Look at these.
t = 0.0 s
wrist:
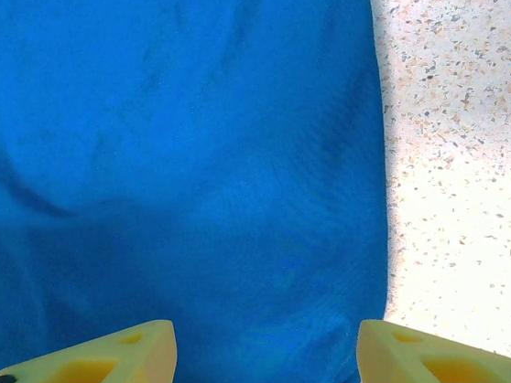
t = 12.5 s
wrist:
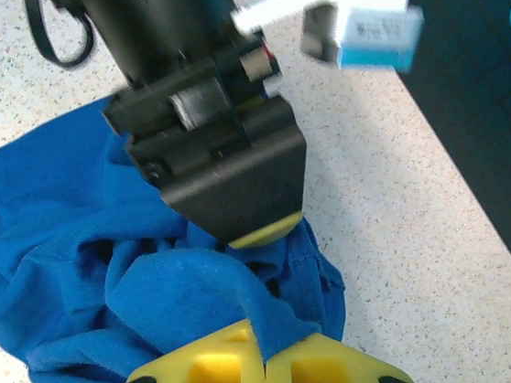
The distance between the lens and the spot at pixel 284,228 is 160 millimeters.
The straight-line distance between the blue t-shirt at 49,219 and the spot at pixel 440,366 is 379 millimeters.
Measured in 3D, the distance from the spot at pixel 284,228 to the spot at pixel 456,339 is 331 millimeters.
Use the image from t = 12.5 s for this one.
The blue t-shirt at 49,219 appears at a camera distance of 214 millimeters.
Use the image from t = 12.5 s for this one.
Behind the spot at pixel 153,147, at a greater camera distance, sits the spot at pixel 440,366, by 224 millimeters.
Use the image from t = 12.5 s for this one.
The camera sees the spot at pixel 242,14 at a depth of 138 millimeters.
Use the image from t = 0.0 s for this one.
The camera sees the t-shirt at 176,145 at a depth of 247 millimeters.
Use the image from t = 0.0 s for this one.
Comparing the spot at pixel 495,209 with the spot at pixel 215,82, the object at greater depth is the spot at pixel 215,82.
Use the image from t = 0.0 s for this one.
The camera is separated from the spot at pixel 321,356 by 197 millimeters.
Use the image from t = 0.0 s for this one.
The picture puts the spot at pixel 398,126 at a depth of 200 millimeters.
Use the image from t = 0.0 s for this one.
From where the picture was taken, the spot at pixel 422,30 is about 200 millimeters away.
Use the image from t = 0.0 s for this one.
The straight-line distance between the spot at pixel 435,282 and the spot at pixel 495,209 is 48 millimeters.
